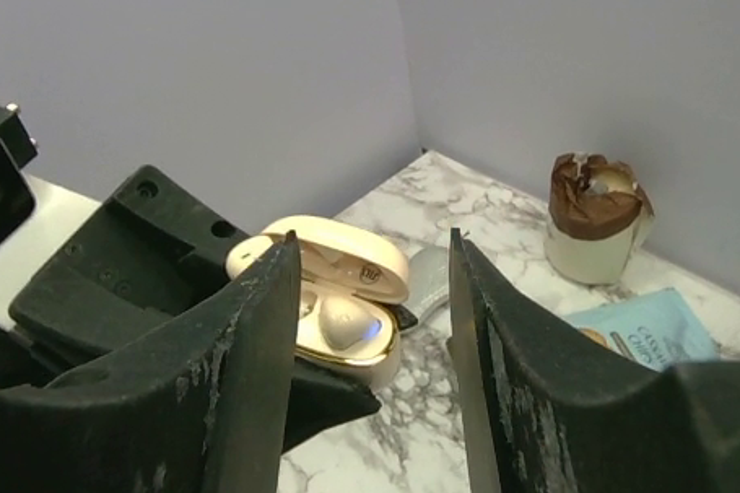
**With 0.01m more along my pointing direction, would I still be short of the charging case located at (353, 270)?**
Yes.

